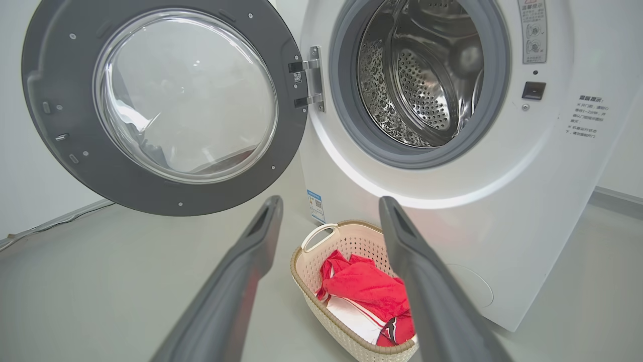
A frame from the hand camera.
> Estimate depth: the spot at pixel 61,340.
583mm.
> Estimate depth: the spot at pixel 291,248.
785mm.
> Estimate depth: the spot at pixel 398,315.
473mm.
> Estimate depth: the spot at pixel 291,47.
509mm.
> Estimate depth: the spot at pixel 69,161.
380mm.
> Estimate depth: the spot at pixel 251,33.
449mm.
